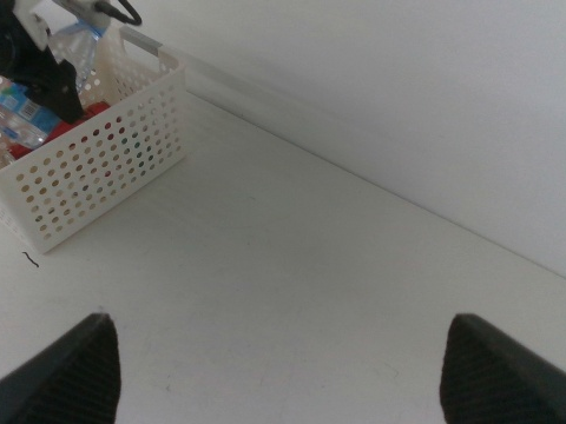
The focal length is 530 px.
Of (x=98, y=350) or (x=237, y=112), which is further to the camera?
(x=237, y=112)

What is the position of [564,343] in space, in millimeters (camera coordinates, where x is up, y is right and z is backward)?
(-132, 281, -557)

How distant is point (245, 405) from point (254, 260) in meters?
0.169

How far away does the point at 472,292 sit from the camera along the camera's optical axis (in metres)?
0.594

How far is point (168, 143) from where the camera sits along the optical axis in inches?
26.56

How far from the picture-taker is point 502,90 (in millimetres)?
524

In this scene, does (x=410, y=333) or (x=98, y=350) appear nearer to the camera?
(x=98, y=350)

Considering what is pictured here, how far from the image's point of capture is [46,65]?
20.26 inches

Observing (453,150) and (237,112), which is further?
(237,112)

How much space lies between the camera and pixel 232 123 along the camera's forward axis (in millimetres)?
779

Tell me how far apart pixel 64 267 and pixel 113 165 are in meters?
0.129

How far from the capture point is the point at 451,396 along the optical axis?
0.382 ft

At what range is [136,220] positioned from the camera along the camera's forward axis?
2.094ft

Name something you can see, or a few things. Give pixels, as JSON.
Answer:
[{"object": "red can", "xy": [22, 150]}]

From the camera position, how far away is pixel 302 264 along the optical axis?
607 mm

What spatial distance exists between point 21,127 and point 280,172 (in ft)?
1.044

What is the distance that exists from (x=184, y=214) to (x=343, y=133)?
0.739 ft

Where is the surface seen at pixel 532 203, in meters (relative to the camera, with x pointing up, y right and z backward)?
(0.009, 0.261, -0.583)
